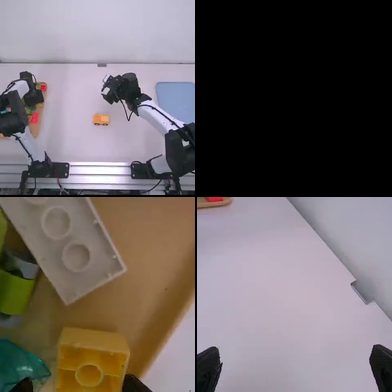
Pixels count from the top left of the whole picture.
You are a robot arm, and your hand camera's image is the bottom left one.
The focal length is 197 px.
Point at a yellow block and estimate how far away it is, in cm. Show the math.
Pixel: (89, 389)
Edges: (56, 374), (122, 384)
Span in pixels = sqrt((122 - 56)^2 + (384 - 374)^2) = 67 px
Physical span ≈ 3.1 cm
Distance from the camera = focal length * physical span / span in pixels = 197 * 3.1 / 67 = 9.1 cm
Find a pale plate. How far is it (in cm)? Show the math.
Pixel: (63, 238)
Edges: (30, 250), (95, 210)
Span in pixels = sqrt((95 - 30)^2 + (250 - 210)^2) = 76 px
Physical span ≈ 3.2 cm
Distance from the camera = focal length * physical span / span in pixels = 197 * 3.2 / 76 = 8.3 cm
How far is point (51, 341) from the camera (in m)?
0.112
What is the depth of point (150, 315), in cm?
10.4
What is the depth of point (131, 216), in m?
0.090
